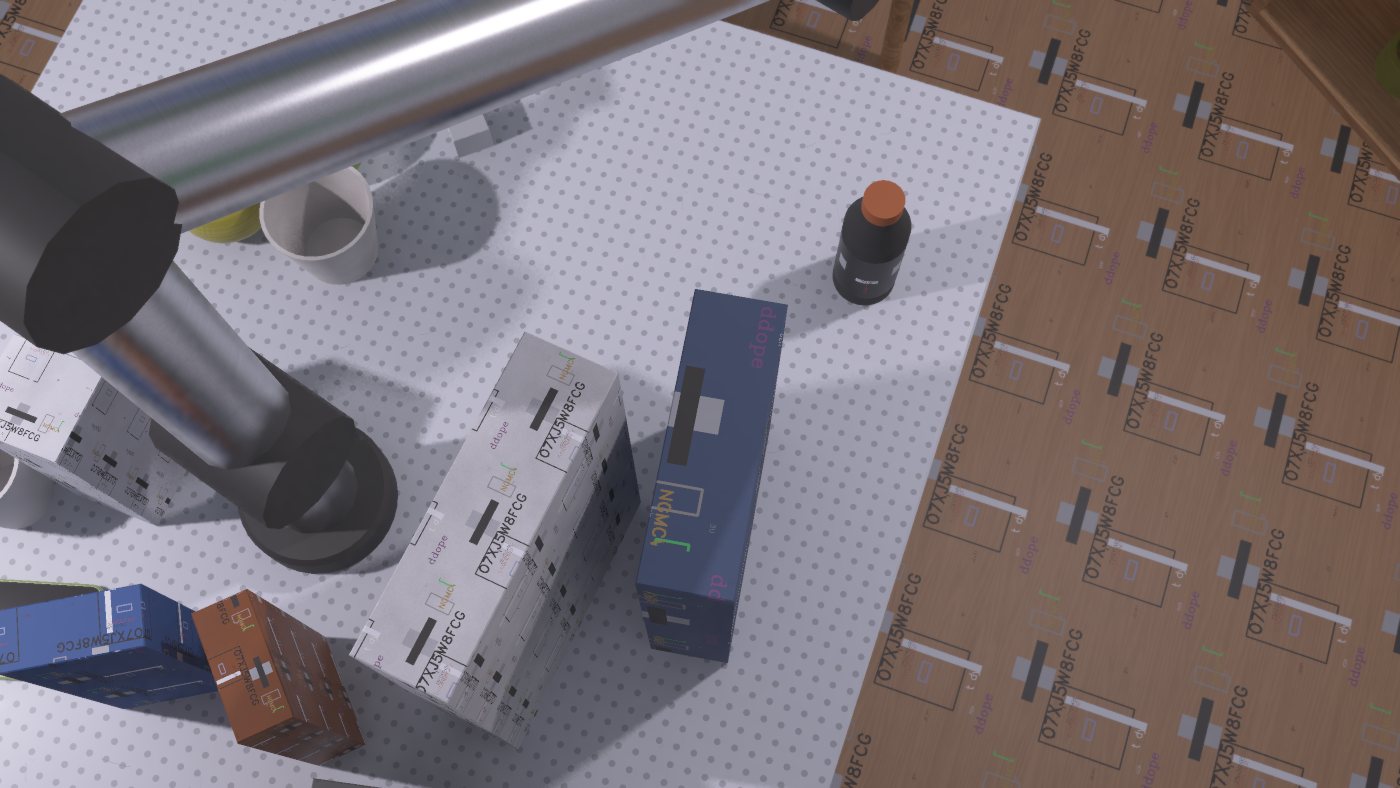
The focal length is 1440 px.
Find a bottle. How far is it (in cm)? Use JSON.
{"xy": [872, 244], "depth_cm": 104.4}
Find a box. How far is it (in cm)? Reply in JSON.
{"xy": [710, 474], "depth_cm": 83.8}
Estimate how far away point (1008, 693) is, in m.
1.785
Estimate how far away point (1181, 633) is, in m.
1.808
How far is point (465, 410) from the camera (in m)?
1.117
